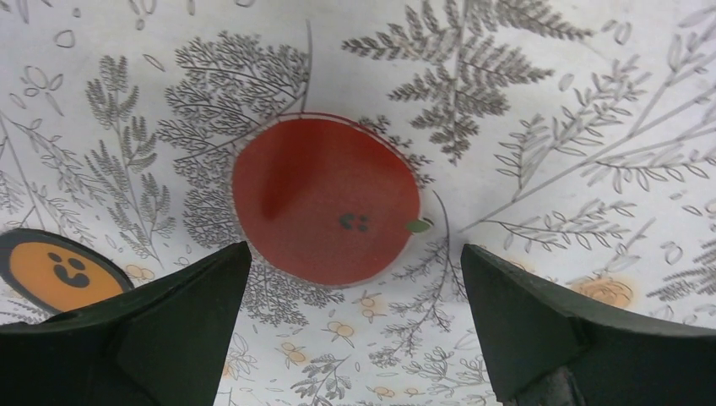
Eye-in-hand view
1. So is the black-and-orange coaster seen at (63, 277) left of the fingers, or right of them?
Left
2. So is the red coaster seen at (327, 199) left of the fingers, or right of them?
Left
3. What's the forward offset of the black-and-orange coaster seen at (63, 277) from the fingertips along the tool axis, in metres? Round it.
0.02 m
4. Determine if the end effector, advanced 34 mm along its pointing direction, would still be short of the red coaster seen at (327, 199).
No
